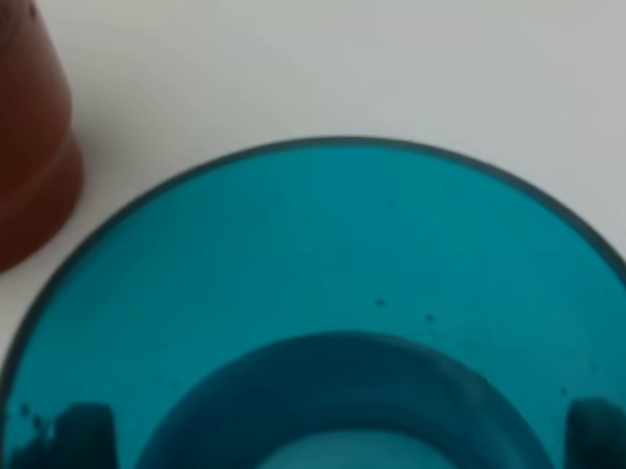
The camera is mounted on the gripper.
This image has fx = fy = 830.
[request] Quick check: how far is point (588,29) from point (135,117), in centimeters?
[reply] 14.1 cm
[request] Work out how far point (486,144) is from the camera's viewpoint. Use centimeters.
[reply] 23.3 cm
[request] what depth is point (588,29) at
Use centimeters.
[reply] 25.9 cm
